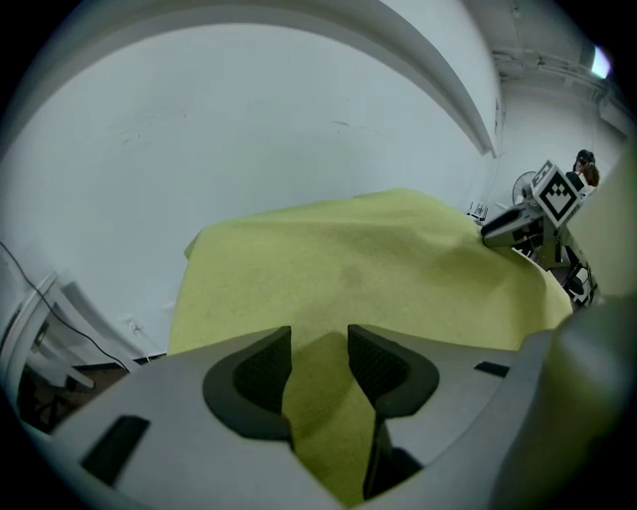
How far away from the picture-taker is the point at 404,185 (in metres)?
0.748

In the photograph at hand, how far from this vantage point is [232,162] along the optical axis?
35.8 centimetres

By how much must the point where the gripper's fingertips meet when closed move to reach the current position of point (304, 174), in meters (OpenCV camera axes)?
(-0.059, -0.327, 0.369)

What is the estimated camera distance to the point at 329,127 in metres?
0.425

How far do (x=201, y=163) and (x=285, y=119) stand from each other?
276mm

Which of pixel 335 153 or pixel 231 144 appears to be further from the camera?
pixel 335 153

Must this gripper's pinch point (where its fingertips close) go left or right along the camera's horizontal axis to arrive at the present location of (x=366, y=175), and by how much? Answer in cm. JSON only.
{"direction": "right", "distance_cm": 20.2}

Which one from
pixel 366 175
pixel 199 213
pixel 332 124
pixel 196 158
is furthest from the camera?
pixel 366 175

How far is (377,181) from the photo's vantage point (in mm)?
646

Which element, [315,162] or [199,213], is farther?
[315,162]

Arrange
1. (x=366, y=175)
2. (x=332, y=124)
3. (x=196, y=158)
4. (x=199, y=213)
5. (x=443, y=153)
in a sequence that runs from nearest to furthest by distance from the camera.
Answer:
(x=196, y=158) < (x=199, y=213) < (x=332, y=124) < (x=366, y=175) < (x=443, y=153)

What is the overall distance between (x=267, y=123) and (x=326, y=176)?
272 mm

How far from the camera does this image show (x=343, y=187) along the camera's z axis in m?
0.581

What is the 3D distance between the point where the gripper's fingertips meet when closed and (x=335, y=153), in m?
0.570

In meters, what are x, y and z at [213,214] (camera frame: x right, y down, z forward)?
(-0.327, -0.123, 0.402)

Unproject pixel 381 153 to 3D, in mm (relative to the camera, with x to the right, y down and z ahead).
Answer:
(283, -454, 575)

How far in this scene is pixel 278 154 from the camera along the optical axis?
16.04 inches

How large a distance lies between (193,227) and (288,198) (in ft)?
1.069

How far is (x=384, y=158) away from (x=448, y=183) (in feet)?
3.187

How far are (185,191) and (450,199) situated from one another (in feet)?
6.442

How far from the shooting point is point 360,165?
1.842ft

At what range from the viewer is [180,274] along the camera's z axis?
1.385 ft

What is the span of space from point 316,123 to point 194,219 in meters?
0.495

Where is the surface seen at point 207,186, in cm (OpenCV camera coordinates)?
(-32.4, -19.7, 35.6)

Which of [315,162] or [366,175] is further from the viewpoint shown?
[366,175]

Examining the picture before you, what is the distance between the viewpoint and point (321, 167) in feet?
1.627
